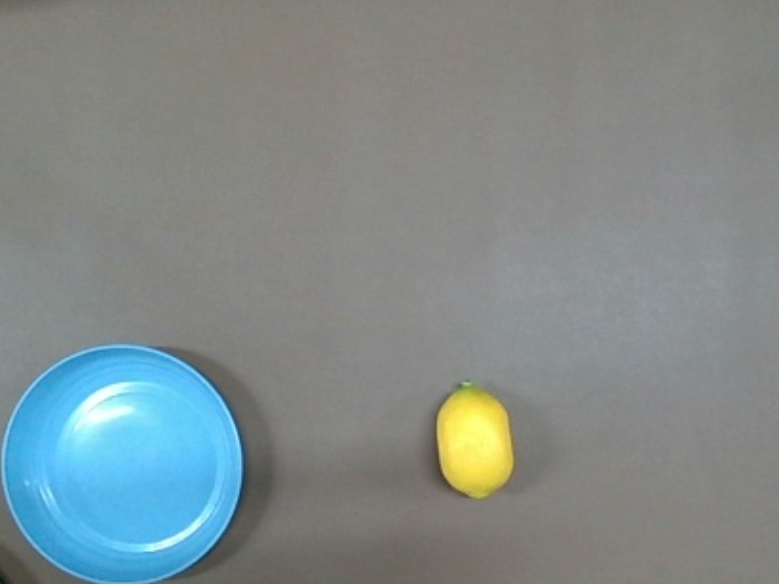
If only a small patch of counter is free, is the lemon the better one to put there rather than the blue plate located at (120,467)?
yes
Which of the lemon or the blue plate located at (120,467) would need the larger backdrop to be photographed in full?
the blue plate
